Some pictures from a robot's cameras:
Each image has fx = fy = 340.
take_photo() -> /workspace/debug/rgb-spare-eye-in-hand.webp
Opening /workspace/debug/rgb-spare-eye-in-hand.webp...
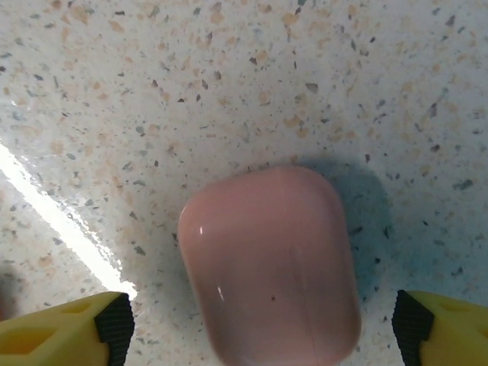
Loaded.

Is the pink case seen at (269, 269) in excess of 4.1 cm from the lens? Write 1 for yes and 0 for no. 1
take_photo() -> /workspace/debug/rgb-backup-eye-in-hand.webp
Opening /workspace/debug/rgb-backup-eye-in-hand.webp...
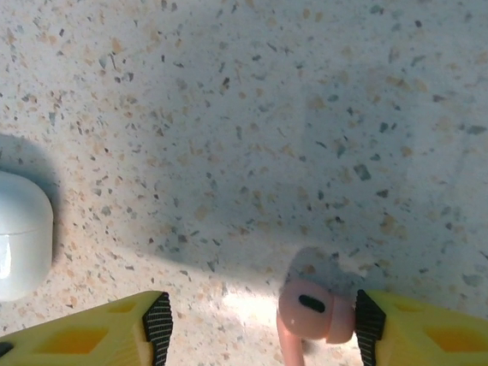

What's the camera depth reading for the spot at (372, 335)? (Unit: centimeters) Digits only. 8
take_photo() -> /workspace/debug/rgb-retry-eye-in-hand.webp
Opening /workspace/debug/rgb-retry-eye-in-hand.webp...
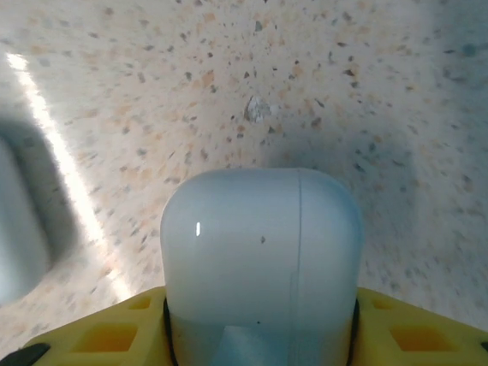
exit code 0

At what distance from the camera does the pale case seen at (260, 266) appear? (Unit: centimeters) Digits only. 7
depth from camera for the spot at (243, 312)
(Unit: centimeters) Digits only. 7
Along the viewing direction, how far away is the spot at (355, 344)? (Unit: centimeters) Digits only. 7
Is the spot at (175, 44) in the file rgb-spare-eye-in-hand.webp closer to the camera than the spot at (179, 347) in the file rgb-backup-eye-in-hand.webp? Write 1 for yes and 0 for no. 1
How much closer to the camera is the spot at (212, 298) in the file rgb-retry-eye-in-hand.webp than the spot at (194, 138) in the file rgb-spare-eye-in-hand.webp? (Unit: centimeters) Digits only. 3
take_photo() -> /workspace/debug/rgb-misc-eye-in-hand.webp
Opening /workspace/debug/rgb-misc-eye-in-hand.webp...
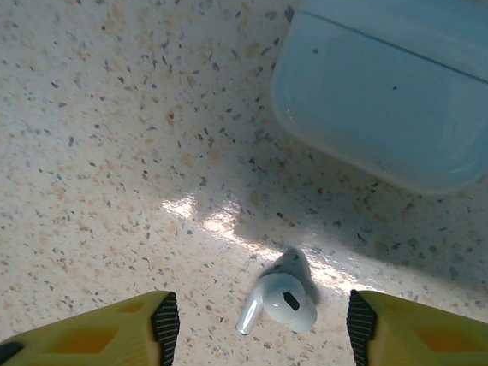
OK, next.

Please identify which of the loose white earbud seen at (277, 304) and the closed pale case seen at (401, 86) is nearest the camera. closed pale case
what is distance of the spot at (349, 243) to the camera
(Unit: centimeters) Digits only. 11
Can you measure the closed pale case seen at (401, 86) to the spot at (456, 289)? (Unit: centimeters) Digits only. 7
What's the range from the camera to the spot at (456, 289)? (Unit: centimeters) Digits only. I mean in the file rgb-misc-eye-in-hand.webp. 10
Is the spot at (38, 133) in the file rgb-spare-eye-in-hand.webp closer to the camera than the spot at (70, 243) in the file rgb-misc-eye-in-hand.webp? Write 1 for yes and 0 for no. 1
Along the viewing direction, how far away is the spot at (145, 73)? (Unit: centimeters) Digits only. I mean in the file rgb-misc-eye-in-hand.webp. 12
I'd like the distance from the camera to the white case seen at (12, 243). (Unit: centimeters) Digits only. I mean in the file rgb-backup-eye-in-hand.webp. 11
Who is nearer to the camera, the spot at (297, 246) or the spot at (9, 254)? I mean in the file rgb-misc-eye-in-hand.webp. spot at (297, 246)
